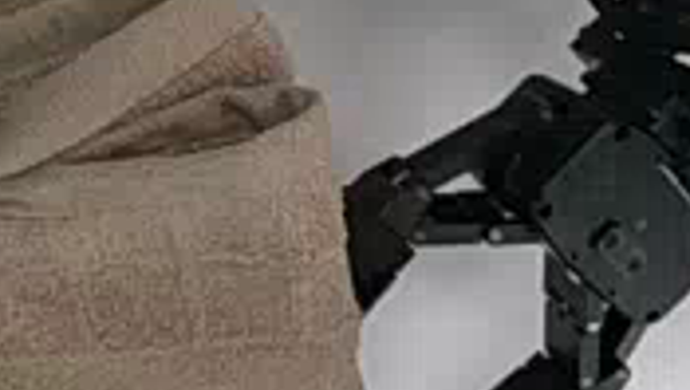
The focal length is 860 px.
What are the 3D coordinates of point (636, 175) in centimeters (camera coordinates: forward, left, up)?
(28.6, -9.3, 0.7)

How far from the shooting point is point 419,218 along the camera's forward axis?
11.25 inches

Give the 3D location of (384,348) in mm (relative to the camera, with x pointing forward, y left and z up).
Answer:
(414, -17, -73)

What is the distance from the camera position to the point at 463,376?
0.45m

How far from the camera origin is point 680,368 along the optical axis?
1.765 feet

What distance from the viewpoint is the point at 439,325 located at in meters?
0.43

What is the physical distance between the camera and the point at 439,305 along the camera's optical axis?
42.7 centimetres

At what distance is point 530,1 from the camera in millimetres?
420

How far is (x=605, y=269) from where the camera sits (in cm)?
29.5

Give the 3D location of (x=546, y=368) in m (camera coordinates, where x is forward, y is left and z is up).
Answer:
(0.346, -0.077, -0.068)

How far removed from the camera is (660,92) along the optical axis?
29.4cm

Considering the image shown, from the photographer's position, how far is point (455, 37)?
40.0 centimetres
